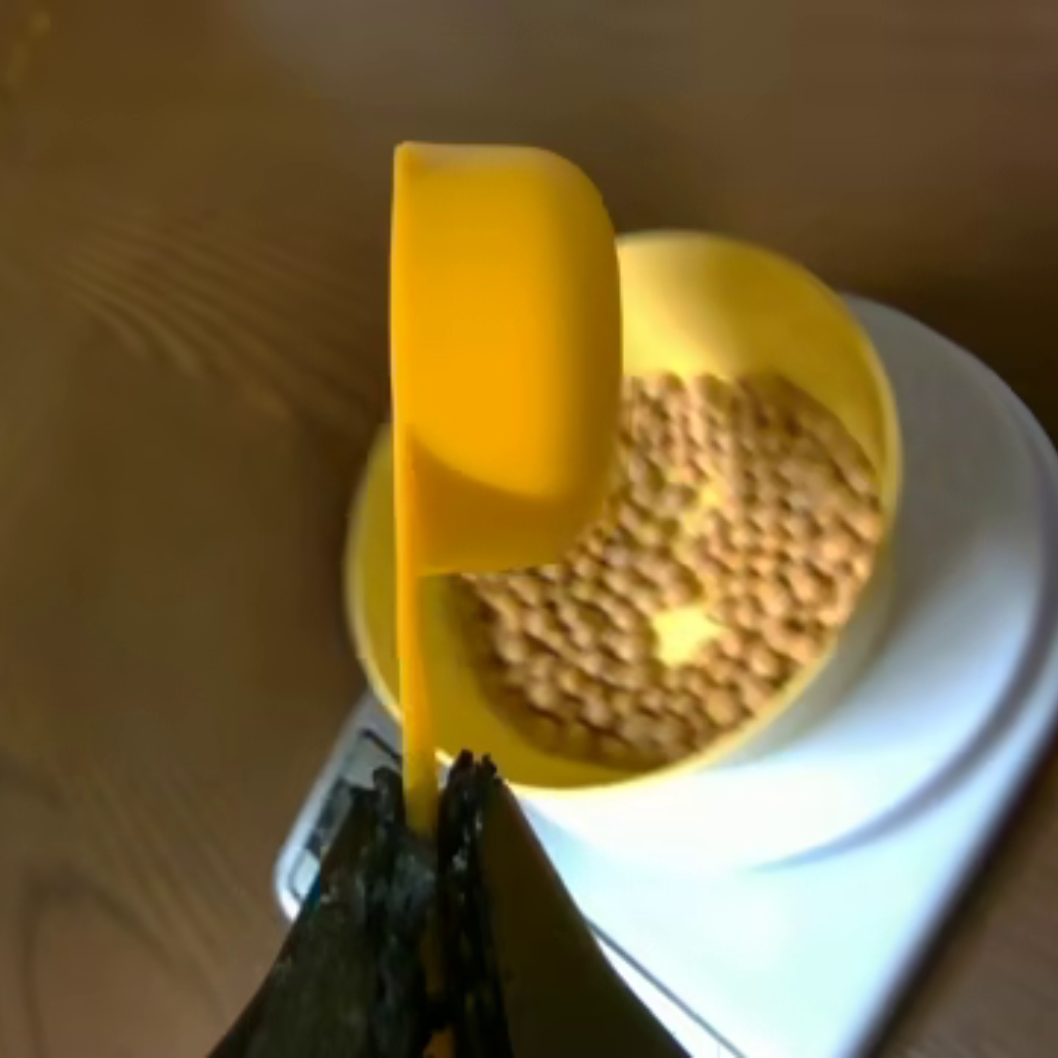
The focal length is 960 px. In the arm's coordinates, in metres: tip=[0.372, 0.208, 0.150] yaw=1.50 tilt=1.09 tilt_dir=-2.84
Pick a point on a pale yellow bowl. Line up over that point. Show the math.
Pale yellow bowl: at (730, 312)
Where the gripper would land: (795, 991)
Offset right in the image ≈ 0.027 m, after correcting for the viewing angle (in raw pixels, the point is left of the landing spot)
Offset up in the image ≈ 0.121 m
Image right, in the arm's axes = (cos(yaw), sin(yaw)) = (cos(1.50), sin(1.50)) = (0.071, 0.997)
Image up, in the arm's axes = (-sin(yaw), cos(yaw)) = (-0.997, 0.071)
Move = offset right * image right + offset up * image up = 0.027 * (0.071, 0.997) + 0.121 * (-0.997, 0.071) = (-0.119, 0.036) m
Target = tip + move = (0.372, 0.208) + (-0.119, 0.036) = (0.253, 0.244) m
Length of the move = sqrt((-0.119)^2 + 0.036^2) = 0.124 m
Lined up before the move (within 0.02 m)? 0.124 >= 0.02, so no
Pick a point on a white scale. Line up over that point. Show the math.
White scale: at (777, 891)
Where the gripper would land: (795, 991)
Offset right in the image ≈ 0.001 m
Offset up in the image ≈ 0.018 m
Image right, in the arm's axes = (cos(yaw), sin(yaw)) = (cos(1.50), sin(1.50)) = (0.071, 0.997)
Image up, in the arm's axes = (-sin(yaw), cos(yaw)) = (-0.997, 0.071)
Move = offset right * image right + offset up * image up = 0.001 * (0.071, 0.997) + 0.018 * (-0.997, 0.071) = (-0.018, 0.002) m
Target = tip + move = (0.372, 0.208) + (-0.018, 0.002) = (0.354, 0.210) m
Length of the move = sqrt((-0.018)^2 + 0.002^2) = 0.018 m
Lined up before the move (within 0.02 m)? 0.018 < 0.02, so yes
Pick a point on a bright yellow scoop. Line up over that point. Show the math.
Bright yellow scoop: at (504, 260)
Where the gripper would land: (795, 991)
Offset right in the image ≈ 0.019 m, after correcting for the viewing angle (in raw pixels, the point is left of the landing spot)
Offset up in the image ≈ 0.069 m
Image right, in the arm's axes = (cos(yaw), sin(yaw)) = (cos(1.50), sin(1.50)) = (0.071, 0.997)
Image up, in the arm's axes = (-sin(yaw), cos(yaw)) = (-0.997, 0.071)
Move = offset right * image right + offset up * image up = 0.019 * (0.071, 0.997) + 0.069 * (-0.997, 0.071) = (-0.067, 0.024) m
Target = tip + move = (0.372, 0.208) + (-0.067, 0.024) = (0.305, 0.232) m
Length of the move = sqrt((-0.067)^2 + 0.024^2) = 0.071 m
Lined up before the move (within 0.02 m)? 0.071 >= 0.02, so no
